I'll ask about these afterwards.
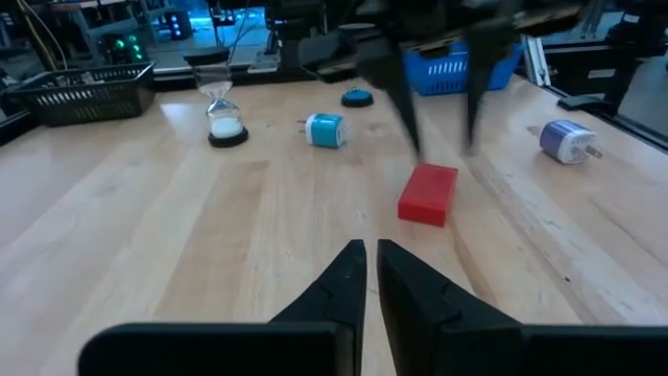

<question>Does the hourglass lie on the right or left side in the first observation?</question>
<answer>left</answer>
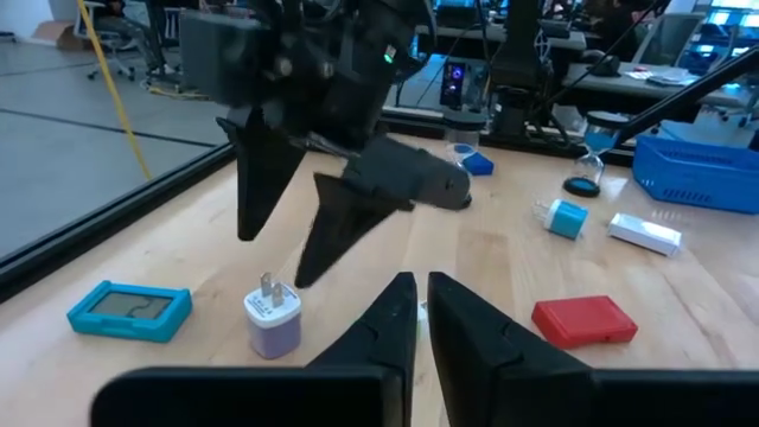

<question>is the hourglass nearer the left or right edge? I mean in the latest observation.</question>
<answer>right</answer>
